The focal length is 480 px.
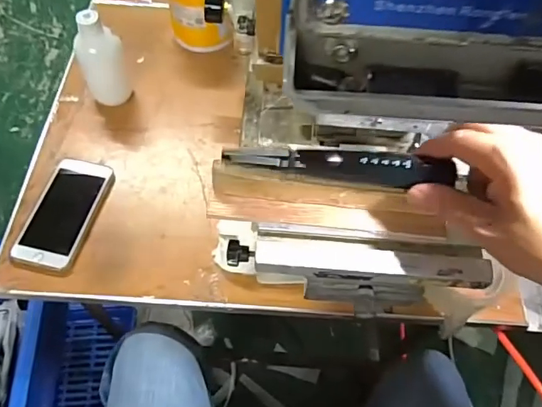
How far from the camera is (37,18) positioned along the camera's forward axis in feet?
5.99

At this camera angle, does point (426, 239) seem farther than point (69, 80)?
No

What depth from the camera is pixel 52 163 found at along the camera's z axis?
26.36 inches

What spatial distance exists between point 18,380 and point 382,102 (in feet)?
2.06

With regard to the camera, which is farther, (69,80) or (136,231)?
(69,80)

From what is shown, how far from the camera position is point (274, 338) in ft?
4.04

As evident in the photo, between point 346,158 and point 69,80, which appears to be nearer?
point 346,158

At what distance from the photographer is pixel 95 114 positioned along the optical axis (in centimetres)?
73.7

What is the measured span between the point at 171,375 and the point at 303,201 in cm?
30.2

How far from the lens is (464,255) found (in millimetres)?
391

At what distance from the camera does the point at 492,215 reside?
1.043ft

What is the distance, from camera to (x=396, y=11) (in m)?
0.15

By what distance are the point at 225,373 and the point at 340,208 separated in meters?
0.87

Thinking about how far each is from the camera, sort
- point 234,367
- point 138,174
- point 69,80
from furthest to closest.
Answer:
point 234,367
point 69,80
point 138,174

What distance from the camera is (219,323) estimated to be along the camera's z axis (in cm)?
125.6

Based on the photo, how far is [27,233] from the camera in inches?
24.06

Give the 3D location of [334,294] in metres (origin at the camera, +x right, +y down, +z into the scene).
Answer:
(0.059, 0.086, 0.447)

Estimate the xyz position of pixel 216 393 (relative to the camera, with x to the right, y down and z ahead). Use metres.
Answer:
(-0.130, 0.449, 1.126)

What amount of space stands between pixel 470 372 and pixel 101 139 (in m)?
1.04

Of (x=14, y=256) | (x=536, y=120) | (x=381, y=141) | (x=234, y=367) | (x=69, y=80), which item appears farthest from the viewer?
(x=234, y=367)

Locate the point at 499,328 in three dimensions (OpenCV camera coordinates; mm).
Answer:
(293, 161, 611)

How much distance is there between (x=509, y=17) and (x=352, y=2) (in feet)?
0.16

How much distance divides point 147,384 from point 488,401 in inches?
37.48
